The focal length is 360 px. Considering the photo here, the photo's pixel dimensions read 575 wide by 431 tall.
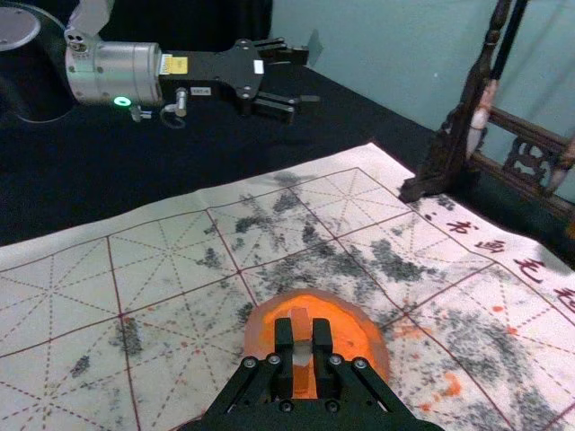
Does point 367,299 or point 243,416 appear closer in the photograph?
point 243,416

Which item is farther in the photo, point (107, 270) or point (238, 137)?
point (238, 137)

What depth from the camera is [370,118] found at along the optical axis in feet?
1.839

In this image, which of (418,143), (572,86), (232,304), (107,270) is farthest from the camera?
(418,143)

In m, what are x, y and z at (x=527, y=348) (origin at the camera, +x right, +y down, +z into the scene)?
(0.166, 0.091, 0.240)

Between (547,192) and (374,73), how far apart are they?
1.309 feet

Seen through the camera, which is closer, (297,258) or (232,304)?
(232,304)

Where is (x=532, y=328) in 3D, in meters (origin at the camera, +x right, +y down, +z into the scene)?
(0.177, 0.081, 0.250)

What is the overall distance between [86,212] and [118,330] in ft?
0.543

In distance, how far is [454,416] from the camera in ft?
0.683

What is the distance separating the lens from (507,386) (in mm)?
221

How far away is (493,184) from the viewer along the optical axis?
0.403m

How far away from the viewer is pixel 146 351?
0.248 meters

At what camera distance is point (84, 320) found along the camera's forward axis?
268mm

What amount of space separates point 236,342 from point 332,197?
0.199 meters

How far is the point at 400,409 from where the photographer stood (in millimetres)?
122

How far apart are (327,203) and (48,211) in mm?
298

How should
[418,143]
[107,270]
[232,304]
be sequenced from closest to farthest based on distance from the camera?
[232,304], [107,270], [418,143]

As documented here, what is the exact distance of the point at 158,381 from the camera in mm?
231

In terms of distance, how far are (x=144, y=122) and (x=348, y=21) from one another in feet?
1.299

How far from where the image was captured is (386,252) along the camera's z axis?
12.74 inches

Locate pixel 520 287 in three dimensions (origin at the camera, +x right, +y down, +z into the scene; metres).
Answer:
(0.186, 0.057, 0.277)

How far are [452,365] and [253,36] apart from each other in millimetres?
838
